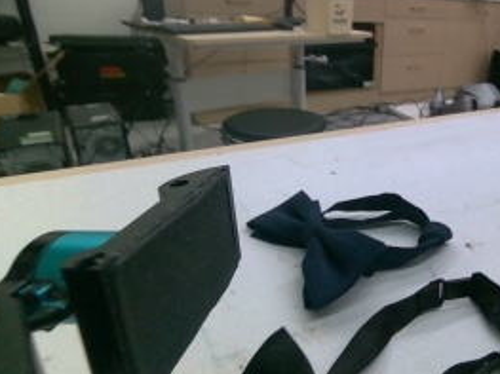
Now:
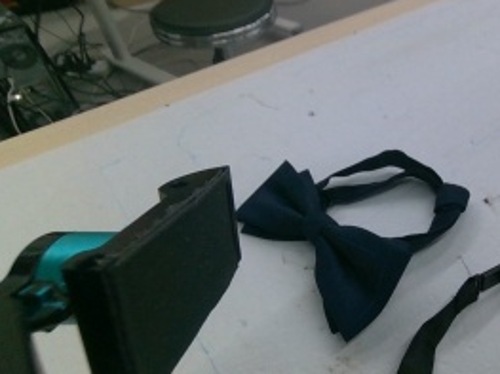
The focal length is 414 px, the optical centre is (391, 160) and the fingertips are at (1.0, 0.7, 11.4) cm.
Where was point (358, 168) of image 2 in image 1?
[358, 203]
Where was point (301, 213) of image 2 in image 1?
[302, 221]
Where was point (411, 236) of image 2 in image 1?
[391, 247]
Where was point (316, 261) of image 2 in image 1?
[305, 256]
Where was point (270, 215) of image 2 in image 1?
[277, 222]
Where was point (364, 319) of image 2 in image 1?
[332, 294]
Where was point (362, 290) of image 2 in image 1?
[337, 275]
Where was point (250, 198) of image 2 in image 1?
[264, 213]
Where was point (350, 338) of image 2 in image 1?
[319, 314]
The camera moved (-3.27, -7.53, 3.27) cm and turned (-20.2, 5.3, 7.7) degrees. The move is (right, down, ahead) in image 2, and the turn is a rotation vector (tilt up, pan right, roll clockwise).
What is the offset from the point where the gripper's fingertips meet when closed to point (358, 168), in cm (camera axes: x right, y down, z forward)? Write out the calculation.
Match in image 1: (358, 203)
Lens distortion: small
With the camera's turn undone = (358, 203) rotated by (20.2, -5.3, -7.7) degrees = (314, 62)
Disparity in y = 62 − 168 = -106 px
Pixels from centre = 62 − 160 = -98 px
Depth = (focal length × move down − pixels from centre × move ahead) ÷ disparity = (414 × (-7.53) − (-98) × 3.27) ÷ (-106) = (-3117.42 − (-320.46)) ÷ (-106) = -2796.96 ÷ (-106) = 26.4 cm
Right of the camera = (x − centre x) × depth ÷ focal length = (358 − 391) × 26.4 ÷ 414 = -2.1 cm
Down from the camera = (y − centre y) × depth ÷ focal length = (168 − 160) × 26.4 ÷ 414 = 0.5 cm
Offset = (right, down, depth) − fingertips = (-2.1, 0.5, 26.4) − (1.0, 0.7, 11.4) = (-3.1, -0.2, 15.0) cm
Is that point where the fingertips would close? no
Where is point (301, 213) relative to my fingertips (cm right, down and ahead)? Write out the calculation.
Match in image 1: (302, 221)
Lens distortion: small
With the camera's turn undone = (302, 221) rotated by (20.2, -5.3, -7.7) degrees = (259, 88)
Disparity in y = 88 − 213 = -125 px
Pixels from centre = 88 − 160 = -72 px
Depth = (focal length × move down − pixels from centre × move ahead) ÷ disparity = (414 × (-7.53) − (-72) × 3.27) ÷ (-125) = (-3117.42 − (-235.44)) ÷ (-125) = -2881.98 ÷ (-125) = 23.1 cm
Right of the camera = (x − centre x) × depth ÷ focal length = (301 − 391) × 23.1 ÷ 414 = -5.0 cm
Down from the camera = (y − centre y) × depth ÷ focal length = (213 − 160) × 23.1 ÷ 414 = 3.0 cm
Offset = (right, down, depth) − fingertips = (-5.0, 3.0, 23.1) − (1.0, 0.7, 11.4) = (-6.0, 2.3, 11.7) cm
Is that point where the fingertips would close? no
